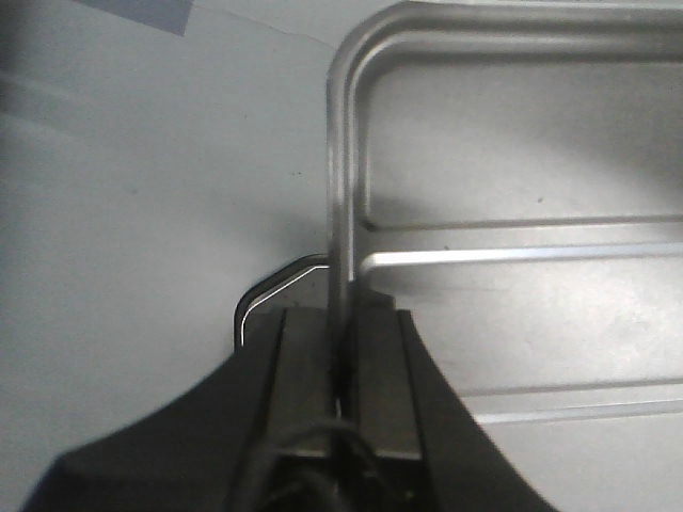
What depth would a depth sensor at the camera report for the tray near [512, 160] (mm)?
141
What is the distance between the camera and the spot at pixel [556, 473] (mm)?
163
What's the extra depth of the spot at pixel [529, 450] beyond the spot at pixel [323, 328] (mm)?
51
Which object, the spot at pixel [146, 300] or the spot at pixel [606, 289], has more distance to the camera?
spot at pixel [146, 300]
Work out how far the spot at pixel [654, 57] is from the camera's viewpoint. (in mm)
143
How far from the tray near [512, 160] is the spot at pixel [323, 328] (mm)?
70
What distance is the spot at pixel [609, 390] from the camera at (mm)?
153
Work out how far the spot at pixel [606, 289] is from the spot at pixel [146, 300]. (in mm)
862
